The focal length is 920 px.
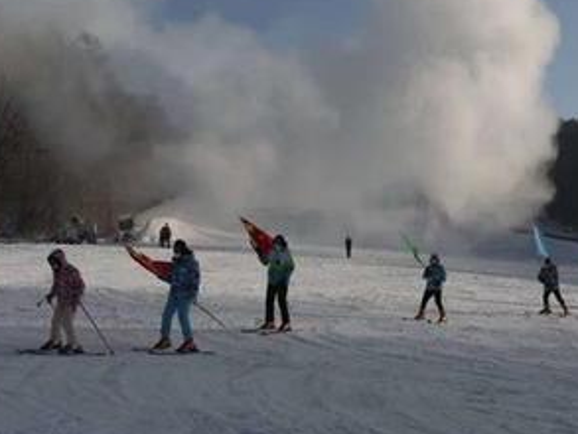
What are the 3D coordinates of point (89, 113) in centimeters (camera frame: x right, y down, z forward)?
(-1294, -672, 6037)

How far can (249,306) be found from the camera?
2167 centimetres

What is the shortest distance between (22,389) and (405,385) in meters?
4.59

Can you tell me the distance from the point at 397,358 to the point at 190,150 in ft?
162

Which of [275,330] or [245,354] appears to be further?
[275,330]

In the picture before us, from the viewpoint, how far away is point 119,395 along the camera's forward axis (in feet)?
33.7

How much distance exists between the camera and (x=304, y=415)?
31.1 ft

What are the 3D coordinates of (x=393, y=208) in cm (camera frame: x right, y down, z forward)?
(685, -57, 5992)

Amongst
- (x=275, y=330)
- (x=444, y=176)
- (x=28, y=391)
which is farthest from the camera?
(x=444, y=176)

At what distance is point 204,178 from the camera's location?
62.4 m

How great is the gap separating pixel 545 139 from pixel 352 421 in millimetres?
44266

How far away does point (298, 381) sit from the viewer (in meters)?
11.6

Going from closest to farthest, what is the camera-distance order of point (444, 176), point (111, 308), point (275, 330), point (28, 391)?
1. point (28, 391)
2. point (275, 330)
3. point (111, 308)
4. point (444, 176)

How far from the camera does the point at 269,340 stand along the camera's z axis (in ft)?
51.2

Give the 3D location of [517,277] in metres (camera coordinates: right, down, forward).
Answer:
(9.83, 2.59, 39.12)

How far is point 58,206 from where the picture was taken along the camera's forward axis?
62.9 metres

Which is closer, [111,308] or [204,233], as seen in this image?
[111,308]

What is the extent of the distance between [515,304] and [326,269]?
1127 cm

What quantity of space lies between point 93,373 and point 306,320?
26.0 feet

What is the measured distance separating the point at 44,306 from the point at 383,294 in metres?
10.3

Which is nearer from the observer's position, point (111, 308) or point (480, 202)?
point (111, 308)

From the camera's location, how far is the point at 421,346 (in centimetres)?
1559

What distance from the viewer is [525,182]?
5584 centimetres
